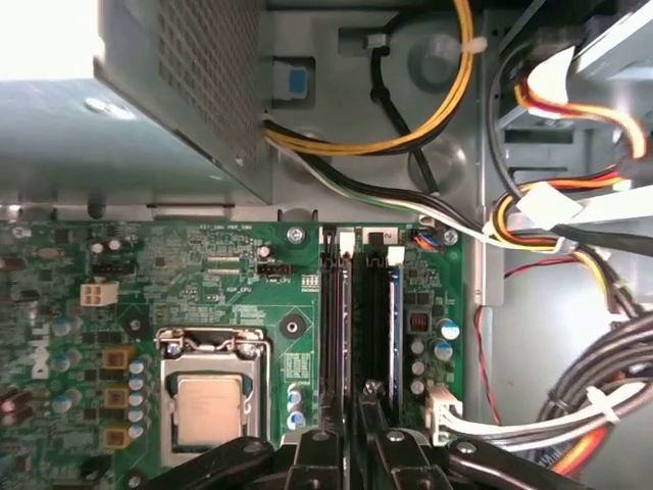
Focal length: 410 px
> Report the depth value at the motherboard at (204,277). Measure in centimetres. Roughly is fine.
19 centimetres.
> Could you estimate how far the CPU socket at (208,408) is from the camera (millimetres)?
186 millimetres.
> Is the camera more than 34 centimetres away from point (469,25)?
No.
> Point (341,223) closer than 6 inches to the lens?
No.
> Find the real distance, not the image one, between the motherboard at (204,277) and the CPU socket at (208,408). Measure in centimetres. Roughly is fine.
6 centimetres.
